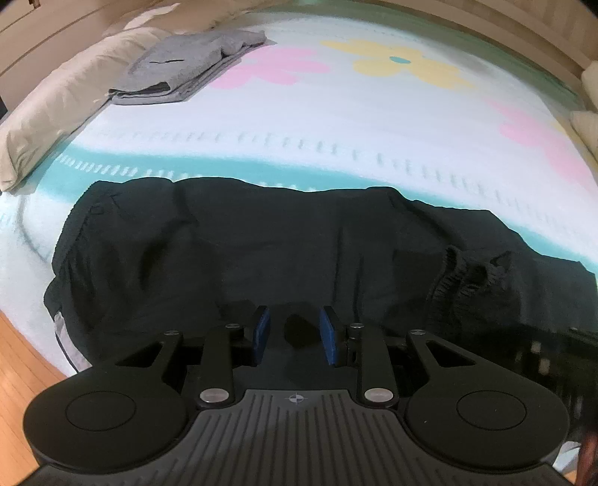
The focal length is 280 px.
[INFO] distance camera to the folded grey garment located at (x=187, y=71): 13.7 in
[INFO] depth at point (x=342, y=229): 7.8 in
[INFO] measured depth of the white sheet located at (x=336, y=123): 12.3 in
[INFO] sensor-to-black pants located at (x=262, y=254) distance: 7.5 in
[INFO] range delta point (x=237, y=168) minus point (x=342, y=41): -8.5 in
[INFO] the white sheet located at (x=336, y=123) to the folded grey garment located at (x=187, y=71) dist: 10.2 in
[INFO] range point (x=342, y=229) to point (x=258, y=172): 4.6 in
